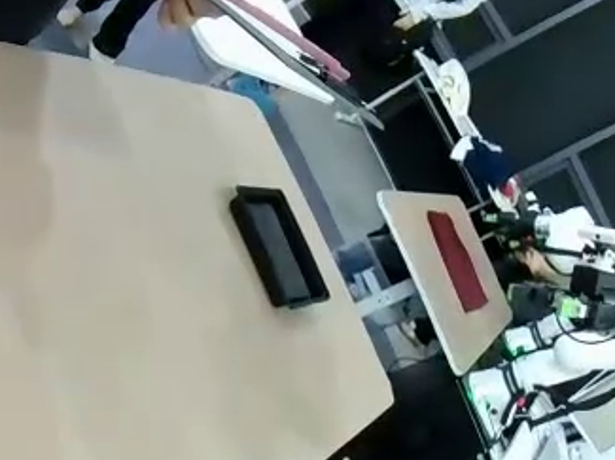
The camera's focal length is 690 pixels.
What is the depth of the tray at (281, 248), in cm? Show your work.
Actual span ≈ 18.5 cm
Edge pixels: (250, 188), (304, 305)
Span in pixels = √((304 - 250)² + (305 - 188)²) = 129 px
Distance from the camera = focal length · actual span / span in pixels = 690 · 18.5 / 129 = 99.0 cm
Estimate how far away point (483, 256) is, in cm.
273.0
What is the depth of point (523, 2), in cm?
399.2
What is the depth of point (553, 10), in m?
3.891
